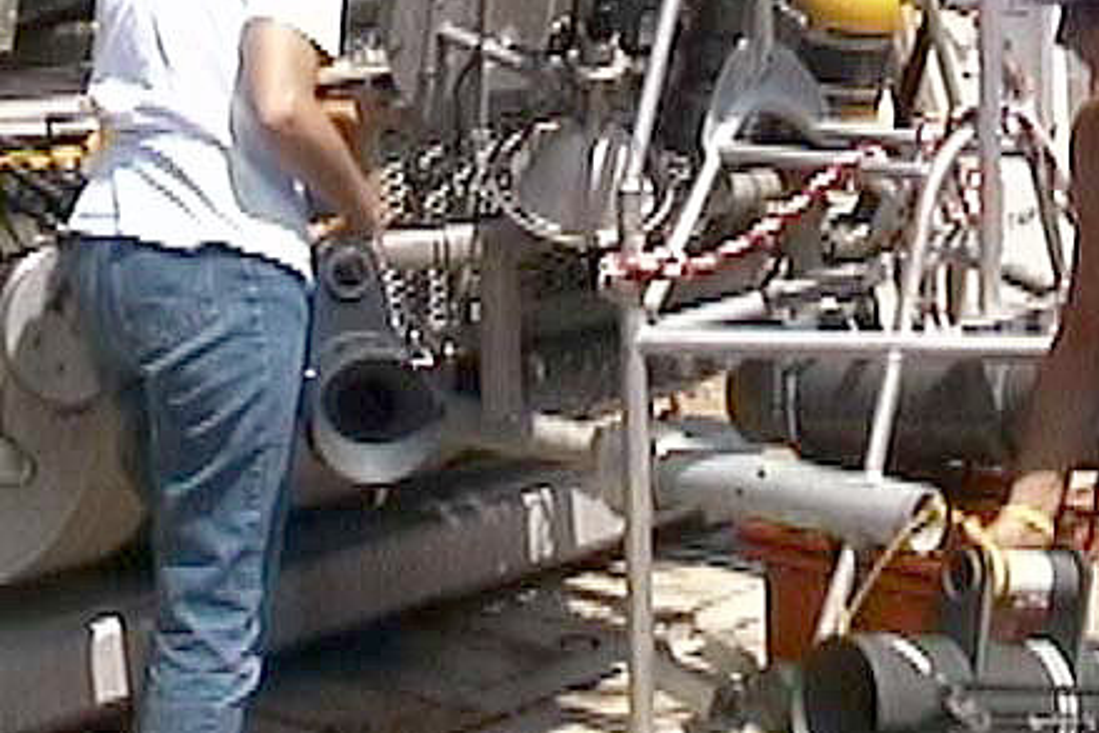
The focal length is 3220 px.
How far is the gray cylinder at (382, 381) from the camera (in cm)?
490.6
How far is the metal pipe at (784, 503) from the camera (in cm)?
431.2
